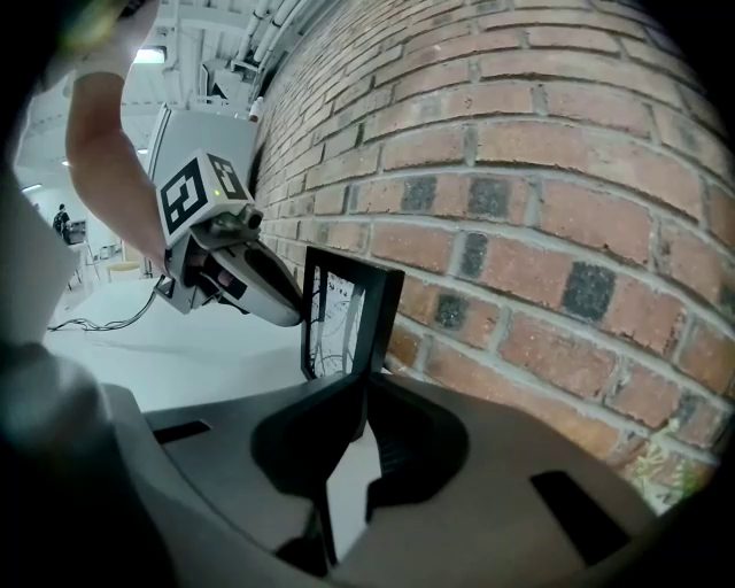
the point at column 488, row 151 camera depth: 119 mm.
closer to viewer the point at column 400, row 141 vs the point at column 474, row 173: The point at column 474, row 173.
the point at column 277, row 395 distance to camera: 65 mm.
